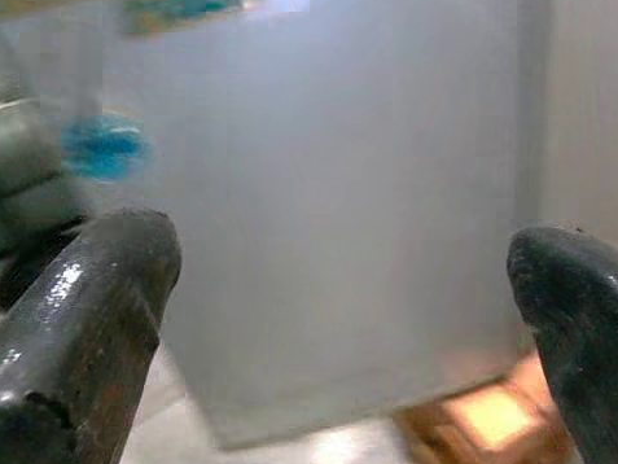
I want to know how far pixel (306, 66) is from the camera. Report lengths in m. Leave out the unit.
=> 0.418
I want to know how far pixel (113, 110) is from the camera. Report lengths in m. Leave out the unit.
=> 0.394
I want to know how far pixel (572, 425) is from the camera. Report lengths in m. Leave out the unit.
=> 0.083
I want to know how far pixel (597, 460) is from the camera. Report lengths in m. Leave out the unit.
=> 0.075
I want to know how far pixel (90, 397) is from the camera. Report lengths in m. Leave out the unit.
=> 0.065
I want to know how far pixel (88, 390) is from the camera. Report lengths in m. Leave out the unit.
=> 0.065
